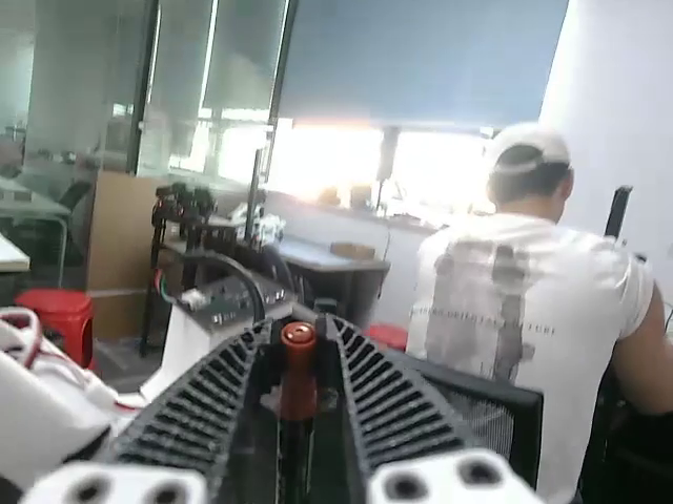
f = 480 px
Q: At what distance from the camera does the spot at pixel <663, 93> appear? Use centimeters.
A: 165.0cm
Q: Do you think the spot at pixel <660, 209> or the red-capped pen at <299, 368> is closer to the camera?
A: the red-capped pen at <299, 368>
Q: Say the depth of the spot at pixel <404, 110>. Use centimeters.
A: 227.5cm
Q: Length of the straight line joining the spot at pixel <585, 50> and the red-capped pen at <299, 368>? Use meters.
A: 2.077m
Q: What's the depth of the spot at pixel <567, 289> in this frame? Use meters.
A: 0.754m
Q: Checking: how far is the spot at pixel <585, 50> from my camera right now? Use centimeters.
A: 179.7cm
